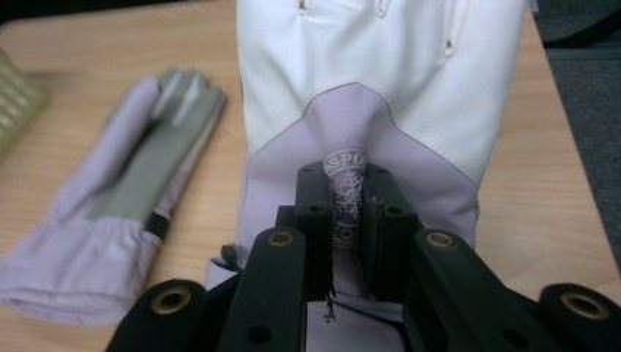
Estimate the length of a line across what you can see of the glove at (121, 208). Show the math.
Physical size: about 22.3 cm
Edge pixels: (39, 318), (212, 88)
Apparent size = sqrt((212 - 39)^2 + (318 - 88)^2) = 288 px
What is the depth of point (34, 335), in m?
0.23
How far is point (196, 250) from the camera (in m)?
0.24
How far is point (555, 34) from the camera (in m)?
1.16
